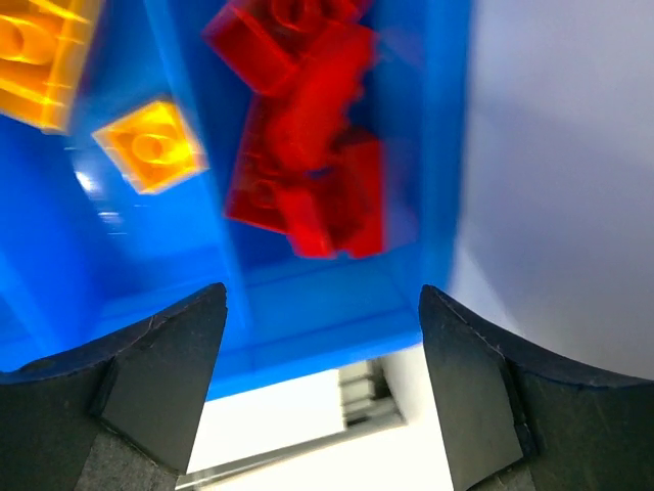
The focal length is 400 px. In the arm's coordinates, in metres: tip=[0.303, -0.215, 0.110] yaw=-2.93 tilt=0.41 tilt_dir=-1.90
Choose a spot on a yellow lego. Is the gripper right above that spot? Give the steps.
Yellow lego: at (150, 143)
Where the gripper would land: (307, 250)
Offset right in the picture ≈ -0.062 m
Offset up in the picture ≈ 0.042 m
Picture right, in the arm's axes = (cos(yaw), sin(yaw)) = (cos(-2.93), sin(-2.93)) = (-0.978, -0.210)
Picture up, in the arm's axes = (-sin(yaw), cos(yaw)) = (0.210, -0.978)
Move = offset right × picture right + offset up × picture up = -0.062 × (-0.978, -0.210) + 0.042 × (0.210, -0.978) = (0.069, -0.028) m
New position = tip + move = (0.303, -0.215) + (0.069, -0.028) = (0.372, -0.243) m
Distance to move = √(0.069² + (-0.028)²) = 0.074 m
Lined up (within 0.02 m)? 0.074 ≥ 0.02, so no
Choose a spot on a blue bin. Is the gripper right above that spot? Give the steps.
Blue bin: at (98, 255)
Where the gripper would land: (307, 250)
Offset right in the picture ≈ -0.107 m
Offset up in the picture ≈ -0.022 m
Picture right, in the arm's axes = (cos(yaw), sin(yaw)) = (cos(-2.93), sin(-2.93)) = (-0.978, -0.210)
Picture up, in the arm's axes = (-sin(yaw), cos(yaw)) = (0.210, -0.978)
Move = offset right × picture right + offset up × picture up = -0.107 × (-0.978, -0.210) + (-0.022) × (0.210, -0.978) = (0.100, 0.044) m
New position = tip + move = (0.303, -0.215) + (0.100, 0.044) = (0.403, -0.171) m
Distance to move = √(0.100² + 0.044²) = 0.109 m
Lined up (within 0.02 m)? 0.109 ≥ 0.02, so no
